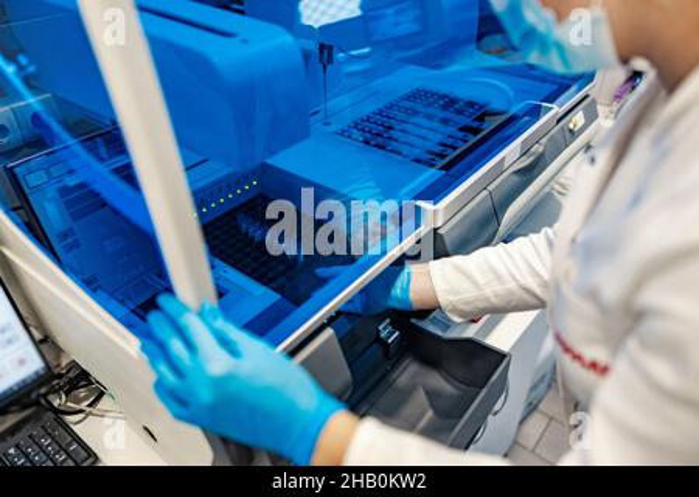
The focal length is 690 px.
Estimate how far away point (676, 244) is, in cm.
52.2
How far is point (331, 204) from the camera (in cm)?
82.7
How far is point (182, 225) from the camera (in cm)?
53.5
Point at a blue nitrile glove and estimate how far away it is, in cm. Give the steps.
Location: (233, 382)
Opposite edges: (148, 320), (319, 435)
Size in the image = √((319 - 148)² + (435 - 320)²) = 206 px
Actual size ≈ 18.0 cm
Depth = focal length · actual size / size in the image = 690 · 18.0 / 206 = 60.3 cm
